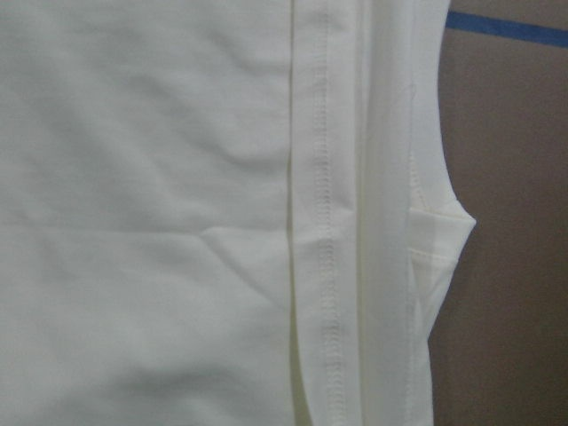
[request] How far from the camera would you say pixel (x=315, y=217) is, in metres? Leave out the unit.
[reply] 0.201
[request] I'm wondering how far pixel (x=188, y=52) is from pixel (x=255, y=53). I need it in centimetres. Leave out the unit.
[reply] 3.4
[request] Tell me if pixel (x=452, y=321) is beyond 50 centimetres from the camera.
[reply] no
